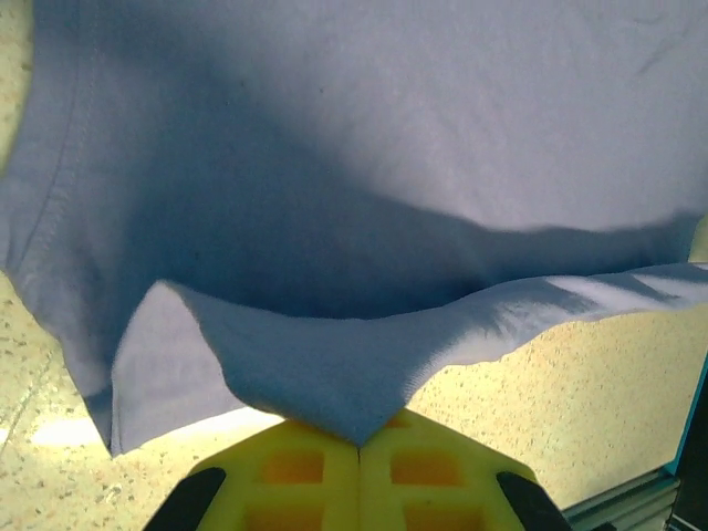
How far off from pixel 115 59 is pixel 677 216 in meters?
0.555

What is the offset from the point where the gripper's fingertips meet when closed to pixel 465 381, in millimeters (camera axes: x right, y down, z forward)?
(88, 59, 252)

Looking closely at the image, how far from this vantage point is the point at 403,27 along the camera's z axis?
0.246 metres

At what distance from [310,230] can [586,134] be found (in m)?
0.264

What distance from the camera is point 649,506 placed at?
0.638 m

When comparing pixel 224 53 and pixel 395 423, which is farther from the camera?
pixel 224 53

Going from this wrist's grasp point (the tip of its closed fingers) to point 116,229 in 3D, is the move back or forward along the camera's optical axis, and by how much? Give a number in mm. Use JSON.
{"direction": "forward", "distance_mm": 98}

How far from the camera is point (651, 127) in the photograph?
0.410 metres

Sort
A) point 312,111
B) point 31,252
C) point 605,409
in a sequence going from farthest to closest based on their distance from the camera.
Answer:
point 605,409 > point 312,111 > point 31,252

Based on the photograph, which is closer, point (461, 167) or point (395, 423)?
point (395, 423)

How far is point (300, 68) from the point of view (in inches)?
8.66

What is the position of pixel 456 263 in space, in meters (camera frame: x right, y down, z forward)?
(0.073, -0.001, 0.309)

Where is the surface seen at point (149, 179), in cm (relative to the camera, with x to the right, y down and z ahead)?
(-9.3, -3.9, 19.4)

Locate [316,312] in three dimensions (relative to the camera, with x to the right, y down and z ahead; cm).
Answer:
(-2.2, 2.8, 25.7)

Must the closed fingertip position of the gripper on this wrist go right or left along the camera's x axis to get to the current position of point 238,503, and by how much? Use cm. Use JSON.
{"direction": "left", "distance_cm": 1.7}

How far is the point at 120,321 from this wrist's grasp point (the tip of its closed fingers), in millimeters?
153

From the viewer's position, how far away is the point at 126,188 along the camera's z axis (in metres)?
0.190

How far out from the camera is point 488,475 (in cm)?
6.2

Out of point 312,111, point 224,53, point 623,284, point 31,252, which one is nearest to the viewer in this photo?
point 31,252

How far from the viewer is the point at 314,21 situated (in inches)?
8.61

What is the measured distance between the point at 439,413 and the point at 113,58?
0.307 m

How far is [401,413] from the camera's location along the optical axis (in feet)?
0.270

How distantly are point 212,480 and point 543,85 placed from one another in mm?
345

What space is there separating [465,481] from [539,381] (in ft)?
1.253

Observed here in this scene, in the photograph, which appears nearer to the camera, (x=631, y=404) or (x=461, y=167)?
(x=461, y=167)

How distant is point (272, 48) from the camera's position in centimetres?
21.0

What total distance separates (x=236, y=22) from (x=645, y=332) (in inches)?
21.07
